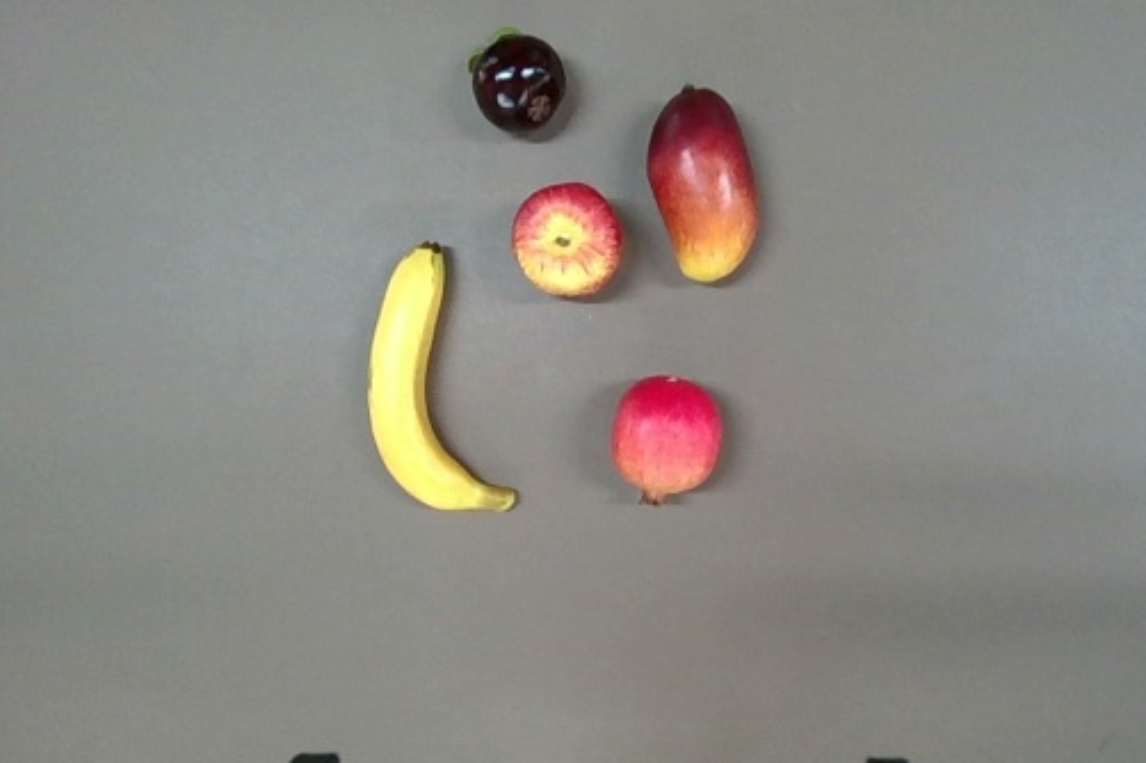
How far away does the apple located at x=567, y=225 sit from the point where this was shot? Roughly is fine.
56 cm from the camera.
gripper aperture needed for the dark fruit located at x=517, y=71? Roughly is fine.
Approximately 6 cm.
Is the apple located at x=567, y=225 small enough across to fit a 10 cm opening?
Yes
